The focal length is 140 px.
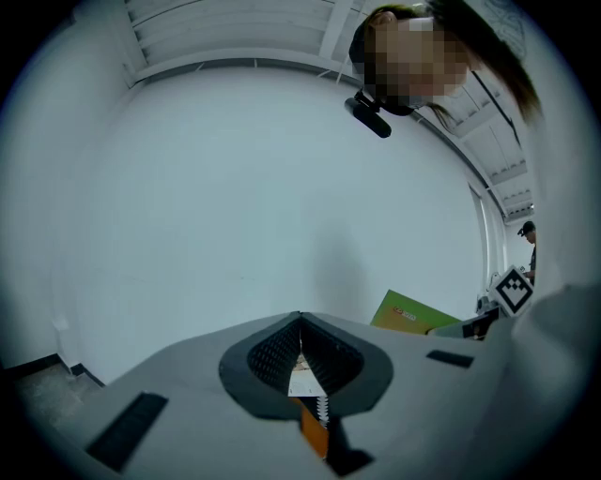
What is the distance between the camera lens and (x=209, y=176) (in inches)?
20.41

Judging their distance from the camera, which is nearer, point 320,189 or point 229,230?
point 229,230

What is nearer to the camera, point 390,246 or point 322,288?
point 322,288

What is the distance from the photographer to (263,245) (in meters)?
0.518

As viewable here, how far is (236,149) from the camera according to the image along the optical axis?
1.844ft

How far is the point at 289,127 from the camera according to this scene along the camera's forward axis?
64.4cm

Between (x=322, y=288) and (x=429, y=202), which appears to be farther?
(x=429, y=202)

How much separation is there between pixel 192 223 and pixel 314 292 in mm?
547

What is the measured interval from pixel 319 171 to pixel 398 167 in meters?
0.595

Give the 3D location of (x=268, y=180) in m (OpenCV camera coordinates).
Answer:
(-0.136, -0.259, 0.565)

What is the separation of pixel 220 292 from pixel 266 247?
242 mm

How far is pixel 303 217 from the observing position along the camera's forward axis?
568 mm

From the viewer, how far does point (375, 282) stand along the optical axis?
1.922 ft

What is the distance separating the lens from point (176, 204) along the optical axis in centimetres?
47.1

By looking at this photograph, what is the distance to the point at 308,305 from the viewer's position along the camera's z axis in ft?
1.680

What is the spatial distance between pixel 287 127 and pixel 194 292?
0.897 metres

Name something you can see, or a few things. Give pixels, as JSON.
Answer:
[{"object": "green book", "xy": [409, 312]}]

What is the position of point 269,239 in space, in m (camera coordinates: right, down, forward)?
(-0.114, -0.007, 0.527)
